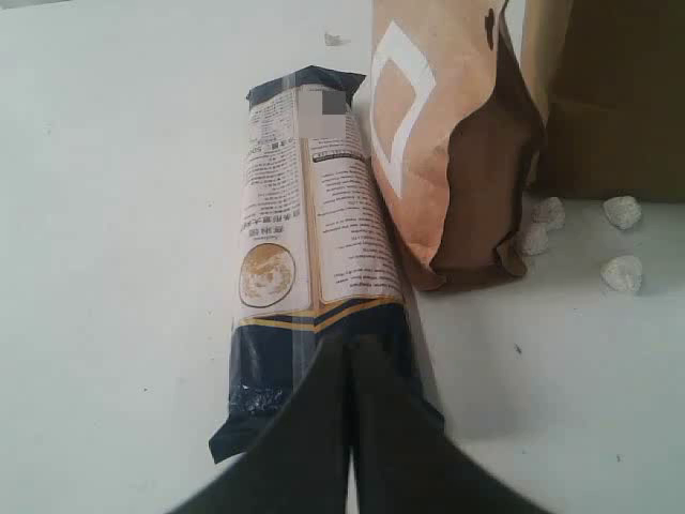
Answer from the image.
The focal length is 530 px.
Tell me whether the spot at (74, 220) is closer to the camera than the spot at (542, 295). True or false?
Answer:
false
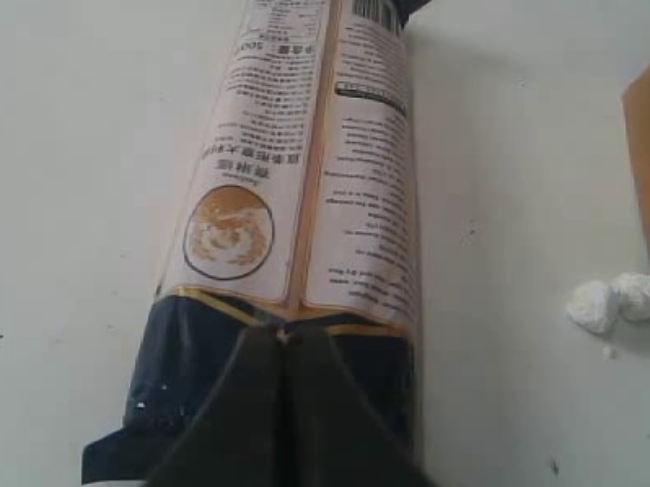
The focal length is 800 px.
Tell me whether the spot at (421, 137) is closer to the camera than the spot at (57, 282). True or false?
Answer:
false
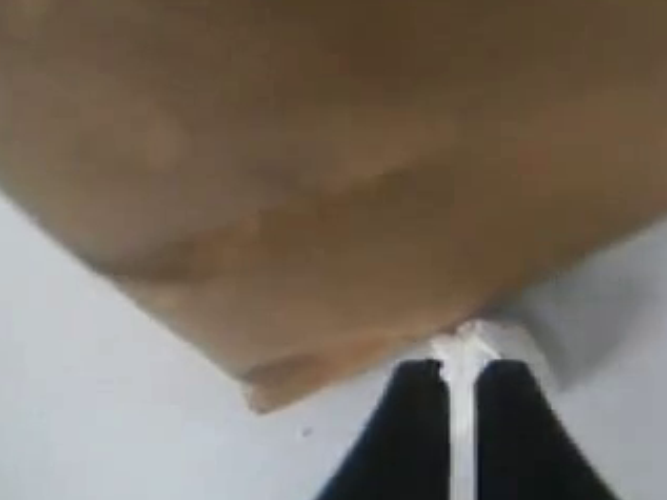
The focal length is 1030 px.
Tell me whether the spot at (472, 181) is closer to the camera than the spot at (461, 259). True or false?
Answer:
true
